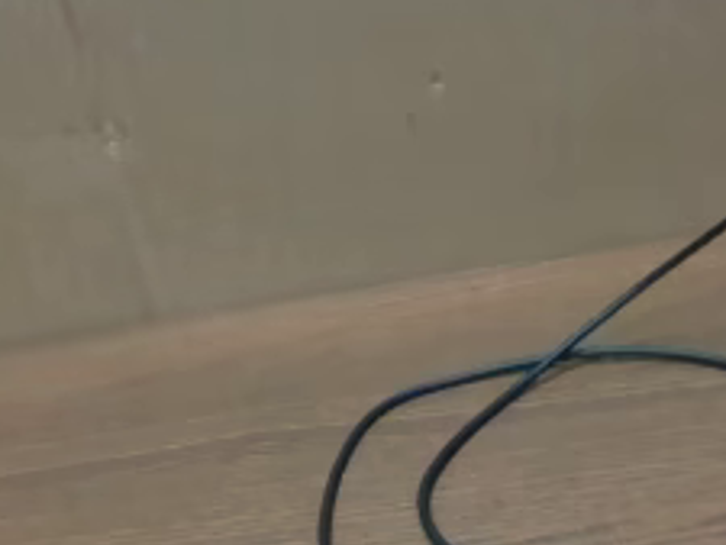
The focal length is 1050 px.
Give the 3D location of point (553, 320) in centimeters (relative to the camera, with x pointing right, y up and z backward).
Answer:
(9.9, -2.6, -55.5)

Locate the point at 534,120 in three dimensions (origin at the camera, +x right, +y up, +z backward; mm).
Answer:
(96, 85, -604)

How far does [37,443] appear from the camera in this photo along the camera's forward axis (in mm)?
536

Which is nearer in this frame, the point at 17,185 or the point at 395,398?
the point at 395,398

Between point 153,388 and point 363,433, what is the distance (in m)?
0.142

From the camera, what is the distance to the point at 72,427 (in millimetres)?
544

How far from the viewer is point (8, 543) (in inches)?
17.89

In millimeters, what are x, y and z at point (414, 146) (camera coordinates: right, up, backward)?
(29, 72, -611)

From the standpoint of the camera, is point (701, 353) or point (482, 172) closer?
point (701, 353)

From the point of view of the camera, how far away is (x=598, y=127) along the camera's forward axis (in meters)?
0.605

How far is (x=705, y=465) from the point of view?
418 mm

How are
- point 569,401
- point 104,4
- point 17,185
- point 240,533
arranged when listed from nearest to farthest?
point 240,533 < point 569,401 < point 104,4 < point 17,185

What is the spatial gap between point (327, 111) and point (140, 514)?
0.854 feet

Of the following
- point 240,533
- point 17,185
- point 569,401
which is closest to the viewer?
point 240,533

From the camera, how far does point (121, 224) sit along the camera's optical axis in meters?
0.634

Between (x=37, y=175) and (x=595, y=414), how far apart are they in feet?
1.176

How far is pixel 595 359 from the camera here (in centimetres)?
51.1

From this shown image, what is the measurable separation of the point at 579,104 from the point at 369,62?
120mm

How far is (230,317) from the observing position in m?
0.637

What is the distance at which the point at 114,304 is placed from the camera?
2.143ft

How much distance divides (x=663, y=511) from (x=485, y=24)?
29.7cm

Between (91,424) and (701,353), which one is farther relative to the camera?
(91,424)

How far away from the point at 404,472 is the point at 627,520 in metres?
0.099
